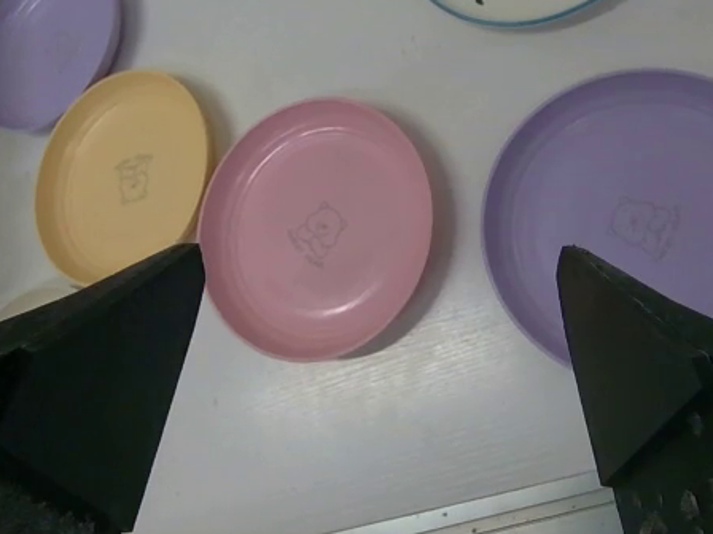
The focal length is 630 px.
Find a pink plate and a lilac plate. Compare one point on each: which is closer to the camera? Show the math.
Pink plate: pixel (317, 205), depth ≈ 49.0 cm
Lilac plate: pixel (661, 170), depth ≈ 40.0 cm
Depths: 40.0 < 49.0
Answer: lilac plate
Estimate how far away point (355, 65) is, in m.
0.509
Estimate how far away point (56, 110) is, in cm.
61.6
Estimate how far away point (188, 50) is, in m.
0.580
